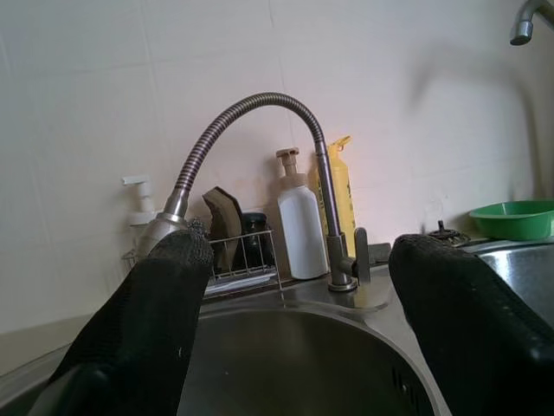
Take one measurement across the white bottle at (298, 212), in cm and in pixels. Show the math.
Actual size ≈ 18.4 cm
Edge pixels: (287, 148), (310, 277)
Size in pixels = sqrt((310 - 287)^2 + (277 - 148)^2) = 131 px
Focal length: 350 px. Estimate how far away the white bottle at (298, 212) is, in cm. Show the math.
Depth = focal length * actual size / size in pixels = 350 * 18.4 / 131 = 49.2 cm
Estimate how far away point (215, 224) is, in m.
0.48
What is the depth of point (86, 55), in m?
0.50
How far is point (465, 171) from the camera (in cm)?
59.8
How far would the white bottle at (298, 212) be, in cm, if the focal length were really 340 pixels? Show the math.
Depth = focal length * actual size / size in pixels = 340 * 18.4 / 131 = 47.8 cm
